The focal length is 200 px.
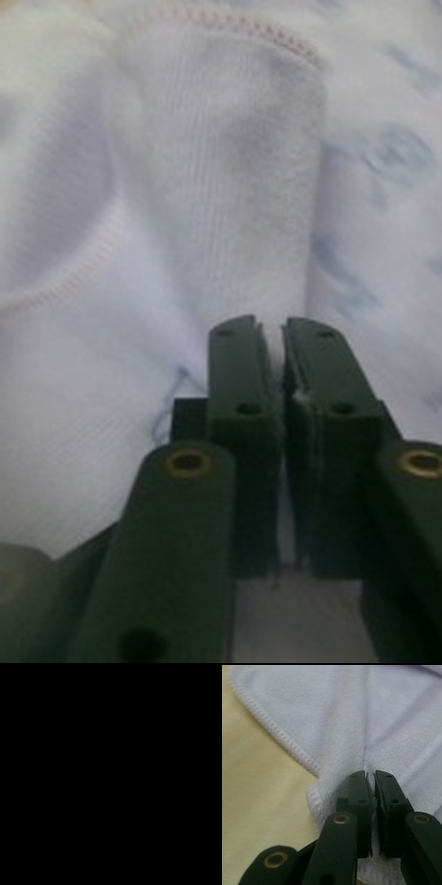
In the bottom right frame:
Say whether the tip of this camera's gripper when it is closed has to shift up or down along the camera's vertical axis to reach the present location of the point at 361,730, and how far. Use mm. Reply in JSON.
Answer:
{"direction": "up", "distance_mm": 38}

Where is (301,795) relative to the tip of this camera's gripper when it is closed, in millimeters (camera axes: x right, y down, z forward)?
(-40, 5, 16)

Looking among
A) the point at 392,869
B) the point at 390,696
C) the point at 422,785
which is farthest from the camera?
the point at 390,696

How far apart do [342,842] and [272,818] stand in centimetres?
8.3

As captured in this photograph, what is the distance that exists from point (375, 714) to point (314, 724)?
0.176 ft

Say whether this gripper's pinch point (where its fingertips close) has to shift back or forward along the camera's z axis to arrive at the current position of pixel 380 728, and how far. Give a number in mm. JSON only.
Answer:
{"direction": "forward", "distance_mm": 46}

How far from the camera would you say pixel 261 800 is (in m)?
0.135

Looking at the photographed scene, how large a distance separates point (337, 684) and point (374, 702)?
0.035 metres

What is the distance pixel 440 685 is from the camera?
0.197 meters

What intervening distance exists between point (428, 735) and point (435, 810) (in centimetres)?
6.8

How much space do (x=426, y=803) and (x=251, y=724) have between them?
134mm

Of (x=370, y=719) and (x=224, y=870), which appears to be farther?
(x=370, y=719)

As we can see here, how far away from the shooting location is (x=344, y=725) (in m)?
0.135

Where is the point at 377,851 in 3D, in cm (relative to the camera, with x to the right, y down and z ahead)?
(2.1, 3.5, 9.0)

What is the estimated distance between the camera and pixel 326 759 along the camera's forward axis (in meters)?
0.118

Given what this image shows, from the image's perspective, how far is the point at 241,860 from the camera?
0.119m

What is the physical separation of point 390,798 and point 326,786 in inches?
1.55

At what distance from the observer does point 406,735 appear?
0.149m

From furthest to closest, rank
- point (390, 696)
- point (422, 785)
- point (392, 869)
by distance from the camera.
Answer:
1. point (390, 696)
2. point (422, 785)
3. point (392, 869)

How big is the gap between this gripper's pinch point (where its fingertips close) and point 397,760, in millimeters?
35

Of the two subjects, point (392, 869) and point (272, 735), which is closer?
point (392, 869)

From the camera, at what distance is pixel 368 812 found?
0.076 metres

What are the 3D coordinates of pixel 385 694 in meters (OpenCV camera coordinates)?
(0.049, -0.074, 0.177)

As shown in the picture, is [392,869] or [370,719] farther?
[370,719]

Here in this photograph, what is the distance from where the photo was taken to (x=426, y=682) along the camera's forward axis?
0.644 ft

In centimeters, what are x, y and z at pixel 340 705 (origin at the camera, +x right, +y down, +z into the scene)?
(0.7, -5.2, 15.0)

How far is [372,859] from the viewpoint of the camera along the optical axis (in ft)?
0.296
